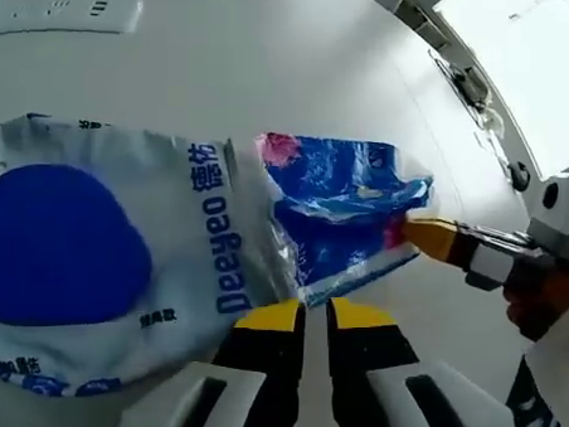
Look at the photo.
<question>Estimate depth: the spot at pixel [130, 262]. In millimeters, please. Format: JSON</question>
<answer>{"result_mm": 102}</answer>
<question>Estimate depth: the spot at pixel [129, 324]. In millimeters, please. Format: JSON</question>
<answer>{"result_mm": 94}</answer>
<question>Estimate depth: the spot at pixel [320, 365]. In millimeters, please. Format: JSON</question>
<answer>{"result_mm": 143}</answer>
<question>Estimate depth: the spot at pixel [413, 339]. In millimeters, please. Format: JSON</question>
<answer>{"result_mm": 192}</answer>
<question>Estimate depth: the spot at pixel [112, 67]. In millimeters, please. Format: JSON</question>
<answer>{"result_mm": 132}</answer>
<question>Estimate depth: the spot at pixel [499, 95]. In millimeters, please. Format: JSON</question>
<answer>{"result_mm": 1308}</answer>
